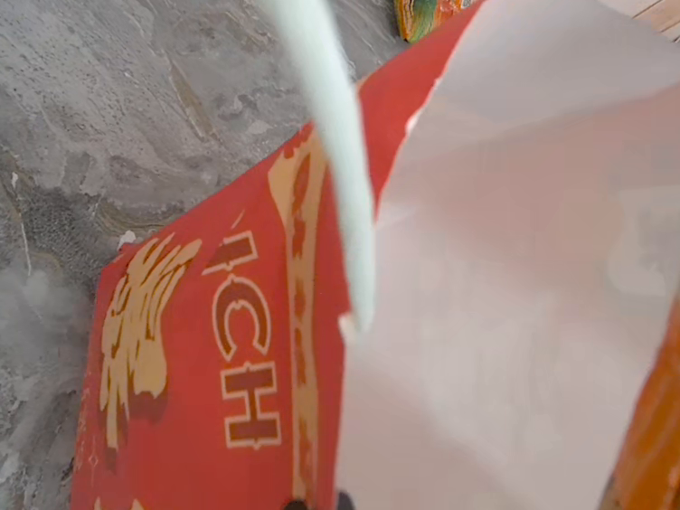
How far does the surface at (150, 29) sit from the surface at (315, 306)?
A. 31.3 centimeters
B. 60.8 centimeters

A

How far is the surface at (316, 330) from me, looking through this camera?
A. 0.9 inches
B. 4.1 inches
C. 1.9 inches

B

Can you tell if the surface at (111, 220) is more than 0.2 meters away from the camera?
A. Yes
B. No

A

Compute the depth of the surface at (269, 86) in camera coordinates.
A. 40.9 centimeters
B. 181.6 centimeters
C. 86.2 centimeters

A

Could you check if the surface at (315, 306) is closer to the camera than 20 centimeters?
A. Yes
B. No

A

